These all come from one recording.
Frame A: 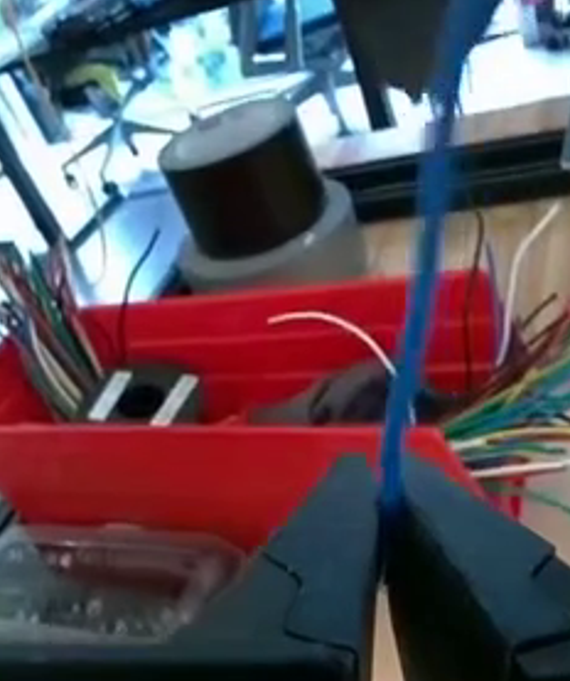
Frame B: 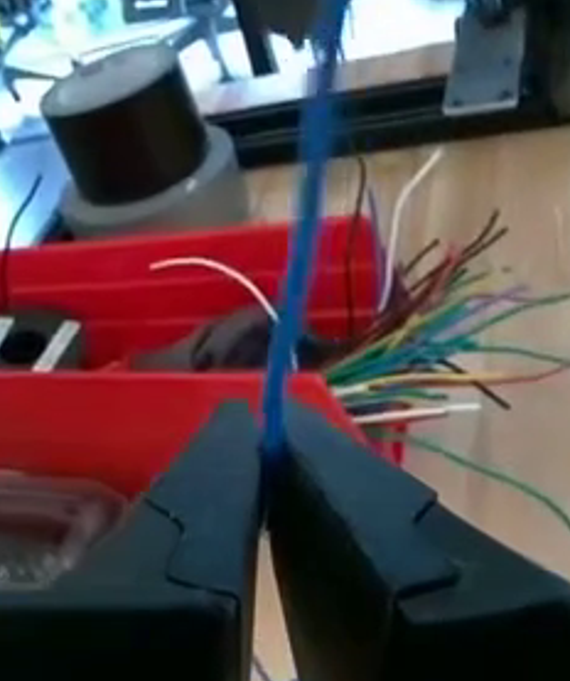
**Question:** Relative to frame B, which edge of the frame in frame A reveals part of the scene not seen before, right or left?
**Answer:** left

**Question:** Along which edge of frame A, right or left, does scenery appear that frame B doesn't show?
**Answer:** left

